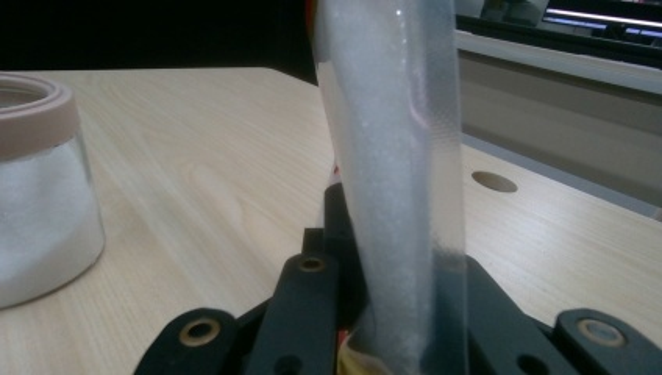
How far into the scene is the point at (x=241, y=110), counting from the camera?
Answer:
461 millimeters
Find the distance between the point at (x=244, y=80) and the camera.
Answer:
603 millimeters
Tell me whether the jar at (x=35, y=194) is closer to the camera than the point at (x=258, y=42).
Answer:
yes
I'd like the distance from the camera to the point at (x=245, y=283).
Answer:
197 millimeters
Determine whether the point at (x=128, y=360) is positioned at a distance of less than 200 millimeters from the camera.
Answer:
yes
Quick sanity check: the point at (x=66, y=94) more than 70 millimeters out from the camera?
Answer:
yes
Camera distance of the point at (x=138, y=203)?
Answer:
248 millimeters
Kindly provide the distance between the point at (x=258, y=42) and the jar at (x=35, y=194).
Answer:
950 millimeters
